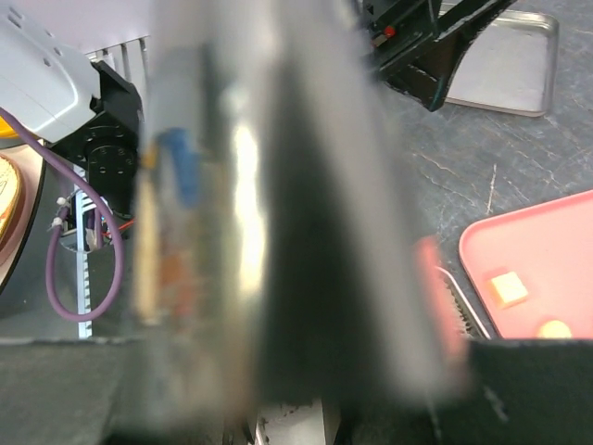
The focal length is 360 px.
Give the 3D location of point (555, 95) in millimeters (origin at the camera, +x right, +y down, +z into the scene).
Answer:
(316, -154, 434)

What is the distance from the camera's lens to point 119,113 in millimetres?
295

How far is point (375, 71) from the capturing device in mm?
274

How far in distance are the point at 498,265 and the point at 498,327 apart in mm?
62

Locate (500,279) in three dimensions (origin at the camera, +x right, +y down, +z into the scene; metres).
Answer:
(0.184, 0.050, 0.321)

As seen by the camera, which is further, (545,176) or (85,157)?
(545,176)

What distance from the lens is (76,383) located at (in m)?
0.03

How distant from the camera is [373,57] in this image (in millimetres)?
275

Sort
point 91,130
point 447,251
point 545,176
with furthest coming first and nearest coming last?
1. point 545,176
2. point 447,251
3. point 91,130

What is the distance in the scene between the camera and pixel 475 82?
1.491 ft

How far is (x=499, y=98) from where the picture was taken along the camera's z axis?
1.438 feet

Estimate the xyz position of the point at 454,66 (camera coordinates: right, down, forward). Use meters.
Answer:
(0.122, -0.120, 0.275)

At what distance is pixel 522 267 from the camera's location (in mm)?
339

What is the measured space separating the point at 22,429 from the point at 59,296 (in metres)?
0.42

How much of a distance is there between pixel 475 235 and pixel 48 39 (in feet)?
1.30

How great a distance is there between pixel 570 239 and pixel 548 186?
63mm

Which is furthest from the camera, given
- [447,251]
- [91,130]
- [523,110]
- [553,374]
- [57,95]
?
[523,110]

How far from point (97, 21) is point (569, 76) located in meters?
0.66

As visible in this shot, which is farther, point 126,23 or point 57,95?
point 126,23

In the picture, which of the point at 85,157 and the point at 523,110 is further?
the point at 523,110

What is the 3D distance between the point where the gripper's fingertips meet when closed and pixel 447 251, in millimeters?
258

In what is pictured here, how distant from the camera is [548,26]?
490 millimetres

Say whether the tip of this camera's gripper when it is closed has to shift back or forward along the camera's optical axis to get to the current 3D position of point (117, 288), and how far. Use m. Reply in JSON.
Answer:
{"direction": "forward", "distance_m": 0.151}

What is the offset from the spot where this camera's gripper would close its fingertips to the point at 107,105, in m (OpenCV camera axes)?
(-0.146, -0.114, 0.134)

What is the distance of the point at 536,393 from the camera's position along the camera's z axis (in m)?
0.03

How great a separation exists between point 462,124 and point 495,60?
12.1 centimetres

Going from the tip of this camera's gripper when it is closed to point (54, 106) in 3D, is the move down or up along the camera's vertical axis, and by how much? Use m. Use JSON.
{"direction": "up", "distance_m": 0.105}
